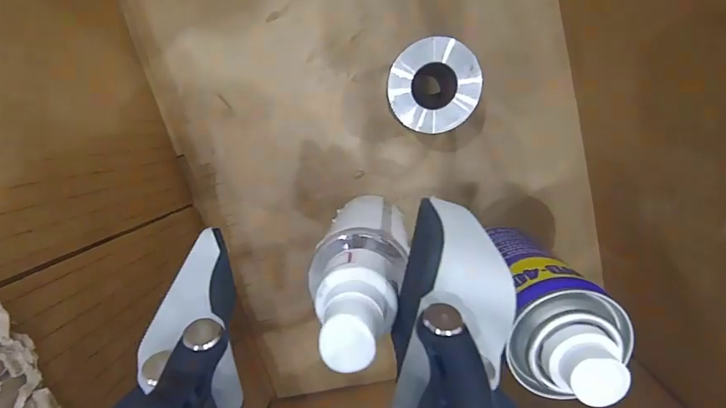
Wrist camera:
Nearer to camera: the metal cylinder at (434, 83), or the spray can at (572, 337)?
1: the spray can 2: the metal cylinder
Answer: 1
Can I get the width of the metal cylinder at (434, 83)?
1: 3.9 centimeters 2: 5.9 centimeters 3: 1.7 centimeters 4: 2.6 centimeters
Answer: 1
